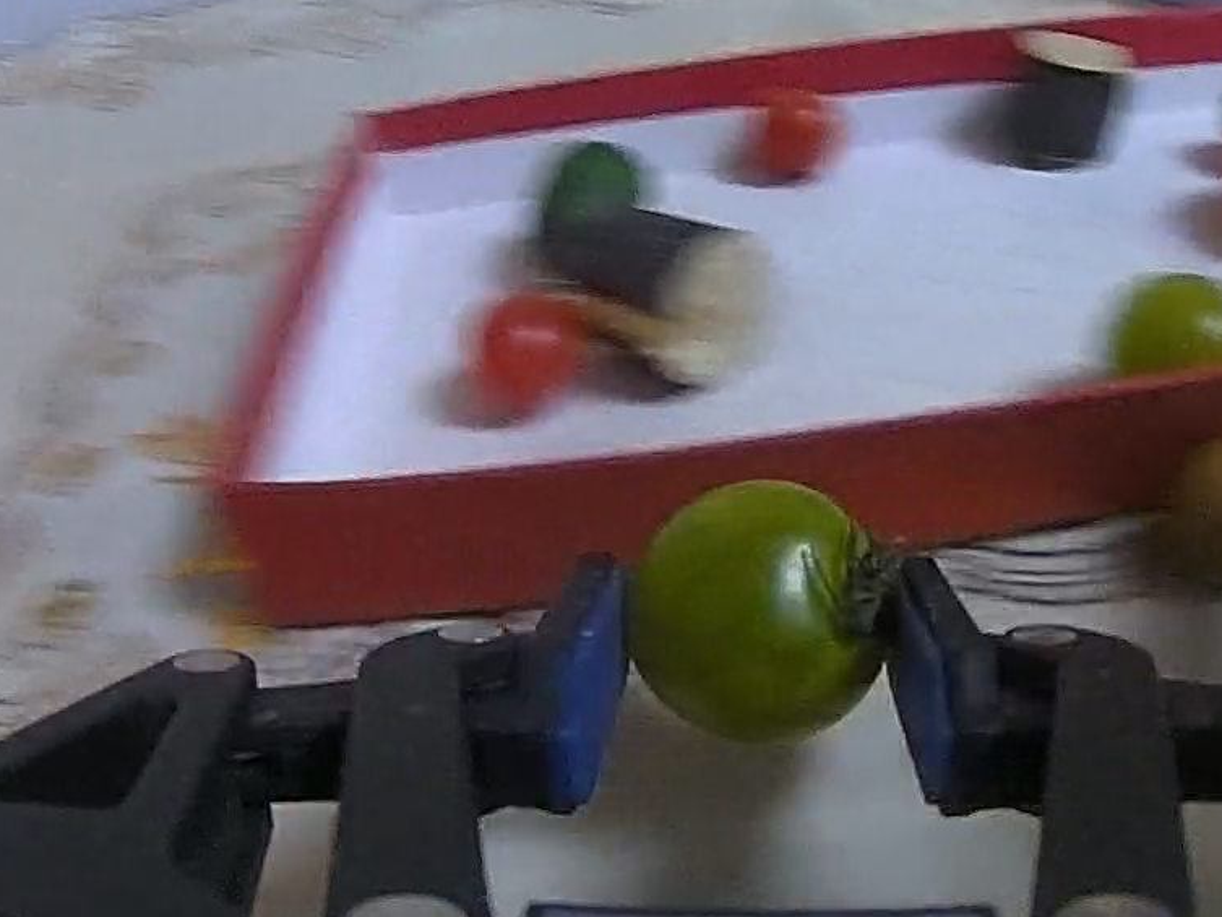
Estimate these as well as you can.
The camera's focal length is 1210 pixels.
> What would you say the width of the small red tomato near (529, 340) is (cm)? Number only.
2.4
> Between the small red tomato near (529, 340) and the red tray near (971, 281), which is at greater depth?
red tray
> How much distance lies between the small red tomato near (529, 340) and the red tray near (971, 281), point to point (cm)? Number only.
11.4
